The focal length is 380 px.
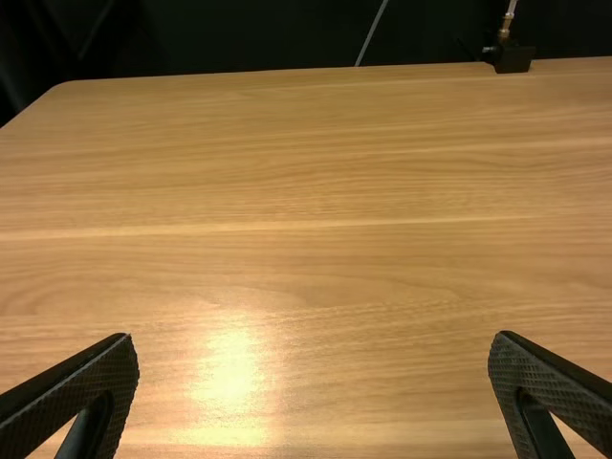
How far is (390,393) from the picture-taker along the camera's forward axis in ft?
0.68

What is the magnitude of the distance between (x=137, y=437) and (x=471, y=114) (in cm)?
44.8

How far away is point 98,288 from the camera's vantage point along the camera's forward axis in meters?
0.27

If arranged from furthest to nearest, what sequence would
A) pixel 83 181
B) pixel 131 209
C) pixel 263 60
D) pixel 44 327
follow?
pixel 263 60
pixel 83 181
pixel 131 209
pixel 44 327

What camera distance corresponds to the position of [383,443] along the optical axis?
7.43 inches

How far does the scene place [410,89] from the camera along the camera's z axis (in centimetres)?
49.7

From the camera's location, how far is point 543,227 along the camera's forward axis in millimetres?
298

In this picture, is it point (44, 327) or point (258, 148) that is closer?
point (44, 327)

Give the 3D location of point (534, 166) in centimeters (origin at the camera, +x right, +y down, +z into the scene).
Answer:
(21.8, -5.9, 35.9)

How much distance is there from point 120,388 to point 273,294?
0.19 metres

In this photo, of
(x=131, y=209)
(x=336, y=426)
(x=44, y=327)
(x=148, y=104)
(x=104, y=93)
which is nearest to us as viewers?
(x=336, y=426)

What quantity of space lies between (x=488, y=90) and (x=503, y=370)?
500mm

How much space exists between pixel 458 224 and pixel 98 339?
27.8cm

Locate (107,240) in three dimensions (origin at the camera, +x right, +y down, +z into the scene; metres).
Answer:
(-0.168, 0.011, 0.310)

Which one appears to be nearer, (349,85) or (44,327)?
(44,327)

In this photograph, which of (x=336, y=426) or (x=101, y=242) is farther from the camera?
(x=101, y=242)

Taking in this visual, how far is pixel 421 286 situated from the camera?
261mm

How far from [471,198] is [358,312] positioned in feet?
0.52

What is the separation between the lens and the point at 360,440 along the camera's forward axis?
190 millimetres

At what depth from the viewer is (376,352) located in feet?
0.74

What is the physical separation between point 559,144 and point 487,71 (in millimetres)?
202

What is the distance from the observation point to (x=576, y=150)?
377 mm

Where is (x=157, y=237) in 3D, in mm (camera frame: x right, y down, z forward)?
(-126, 8, 310)
